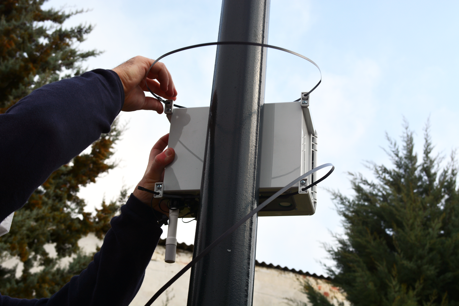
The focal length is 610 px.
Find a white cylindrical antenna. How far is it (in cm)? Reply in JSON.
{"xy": [171, 236], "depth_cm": 103.0}
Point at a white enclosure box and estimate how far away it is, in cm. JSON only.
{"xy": [274, 155], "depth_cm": 101.6}
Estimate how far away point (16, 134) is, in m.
0.829
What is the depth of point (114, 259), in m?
1.185
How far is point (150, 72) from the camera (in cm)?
114.7
